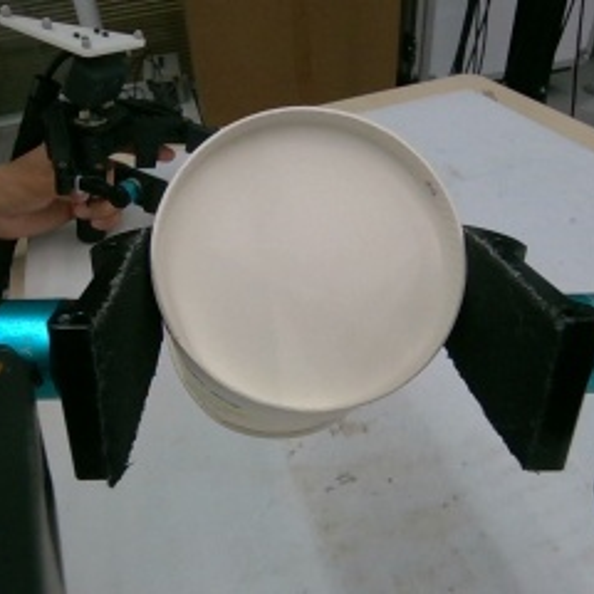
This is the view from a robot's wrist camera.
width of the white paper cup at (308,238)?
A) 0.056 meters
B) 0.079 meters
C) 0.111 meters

A)

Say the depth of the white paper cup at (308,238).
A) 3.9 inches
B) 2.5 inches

A)

